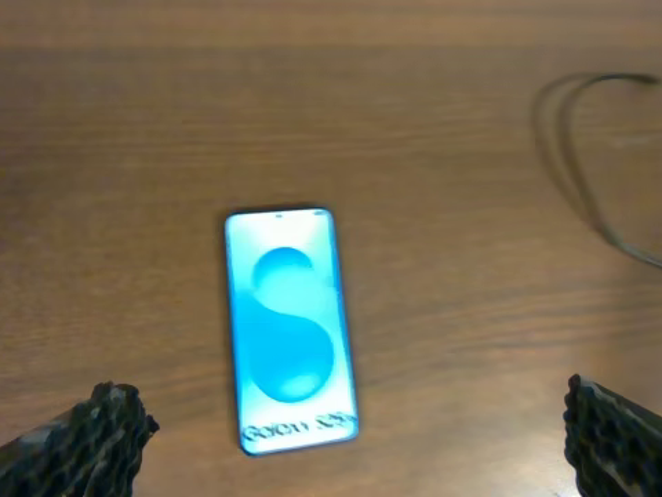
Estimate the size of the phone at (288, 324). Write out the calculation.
Actual span ~ 15.8 cm
Edge pixels: (277, 210), (300, 448)
Apparent span = sqrt((300 - 277)**2 + (448 - 210)**2) = 239 px
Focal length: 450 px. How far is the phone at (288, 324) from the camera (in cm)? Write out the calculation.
Depth = focal length * actual span / apparent span = 450 * 15.8 / 239 = 29.7 cm
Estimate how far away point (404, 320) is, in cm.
32.5
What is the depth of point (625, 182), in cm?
39.6
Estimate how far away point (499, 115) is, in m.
0.390
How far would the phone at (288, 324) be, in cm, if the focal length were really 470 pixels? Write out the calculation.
Depth = focal length * actual span / apparent span = 470 * 15.8 / 239 = 31.1 cm
